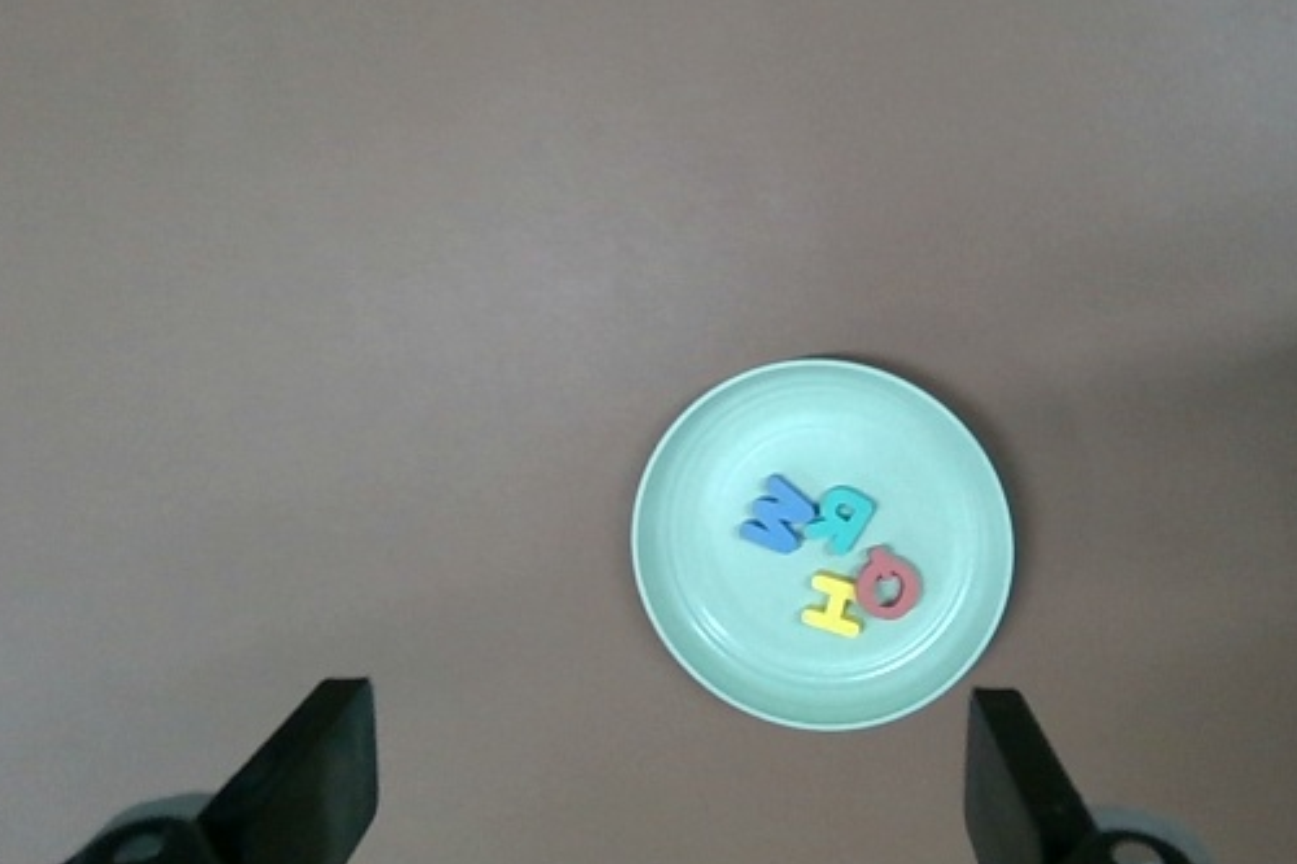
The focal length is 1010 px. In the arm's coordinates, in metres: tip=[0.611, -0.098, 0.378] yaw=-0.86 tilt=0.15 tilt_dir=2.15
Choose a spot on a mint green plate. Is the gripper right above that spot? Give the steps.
Mint green plate: pixel (818, 424)
Where the gripper would land: (828, 425)
Offset right in the image ~ -0.006 m
Offset up in the image ~ 0.001 m
Image right, in the arm's axes = (cos(yaw), sin(yaw)) = (cos(-0.86), sin(-0.86)) = (0.652, -0.758)
Image up, in the arm's axes = (-sin(yaw), cos(yaw)) = (0.758, 0.652)
Move = offset right * image right + offset up * image up = -0.006 * (0.652, -0.758) + 0.001 * (0.758, 0.652) = (-0.003, 0.005) m
New position = tip + move = (0.611, -0.098) + (-0.003, 0.005) = (0.608, -0.093) m
Distance to move = sqrt((-0.003)**2 + 0.005**2) = 0.006 m
Lined up (within 0.02 m)? 0.006 < 0.02, so yes
